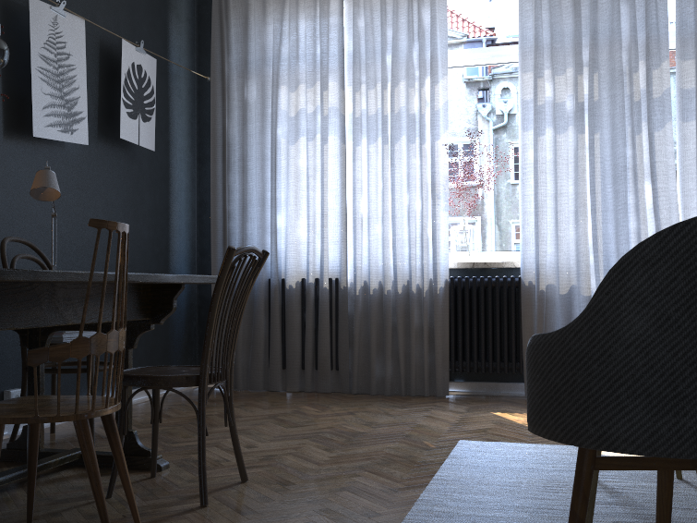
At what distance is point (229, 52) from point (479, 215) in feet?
6.63

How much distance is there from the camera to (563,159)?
16.1ft

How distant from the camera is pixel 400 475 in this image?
2947 millimetres

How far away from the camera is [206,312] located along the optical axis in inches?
224

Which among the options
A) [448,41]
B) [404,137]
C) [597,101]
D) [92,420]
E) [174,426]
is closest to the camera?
[92,420]

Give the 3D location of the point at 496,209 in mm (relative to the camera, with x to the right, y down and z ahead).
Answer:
(971, -343, 5419)

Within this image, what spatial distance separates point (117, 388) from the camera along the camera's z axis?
2114 millimetres

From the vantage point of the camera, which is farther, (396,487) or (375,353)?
(375,353)

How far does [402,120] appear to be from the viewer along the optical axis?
521cm

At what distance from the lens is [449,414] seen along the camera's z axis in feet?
14.3

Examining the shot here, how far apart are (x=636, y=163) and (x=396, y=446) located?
2366 mm

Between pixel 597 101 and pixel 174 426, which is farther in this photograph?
pixel 597 101

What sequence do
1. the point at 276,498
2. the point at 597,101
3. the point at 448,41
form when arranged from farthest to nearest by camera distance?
the point at 448,41 → the point at 597,101 → the point at 276,498

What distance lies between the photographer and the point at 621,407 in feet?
5.15

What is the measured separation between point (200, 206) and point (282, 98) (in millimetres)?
959

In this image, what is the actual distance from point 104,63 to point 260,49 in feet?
3.89

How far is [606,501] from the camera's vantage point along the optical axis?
101 inches

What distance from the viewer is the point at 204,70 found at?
5755 mm

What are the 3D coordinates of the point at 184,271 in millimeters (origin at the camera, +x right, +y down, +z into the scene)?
(-1119, 66, 5544)

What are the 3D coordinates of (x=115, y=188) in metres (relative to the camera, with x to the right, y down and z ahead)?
(-1.35, -0.42, 4.71)

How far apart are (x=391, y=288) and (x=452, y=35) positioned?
69.8 inches

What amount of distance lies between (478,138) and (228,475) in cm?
282

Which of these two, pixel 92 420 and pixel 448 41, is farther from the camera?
pixel 448 41
